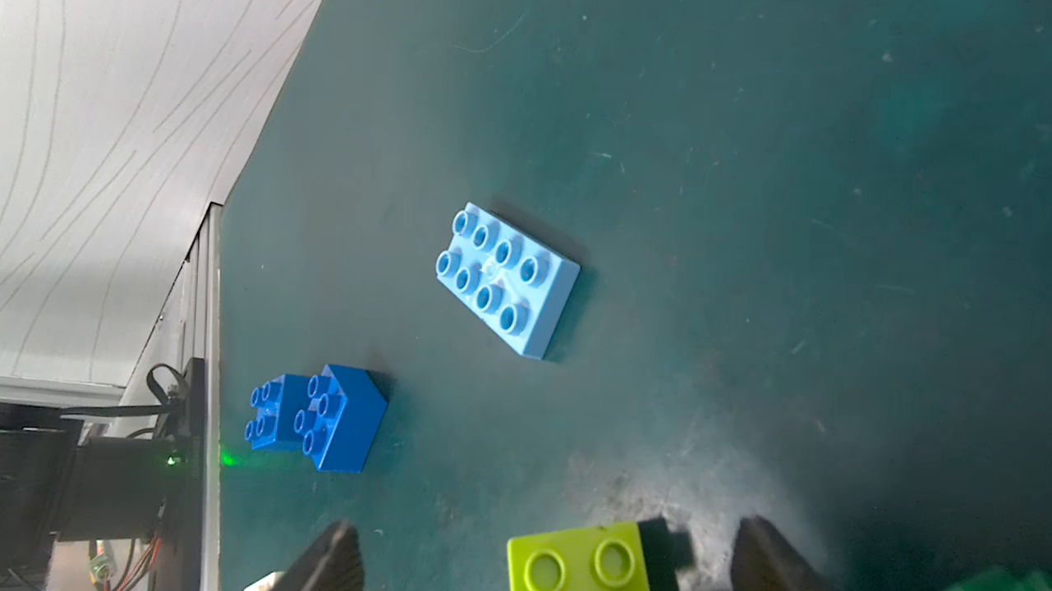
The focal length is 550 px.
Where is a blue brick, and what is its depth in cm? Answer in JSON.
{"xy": [512, 280], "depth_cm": 18.8}
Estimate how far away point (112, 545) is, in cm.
45.2
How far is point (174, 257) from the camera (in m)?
0.67
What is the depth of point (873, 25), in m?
0.14
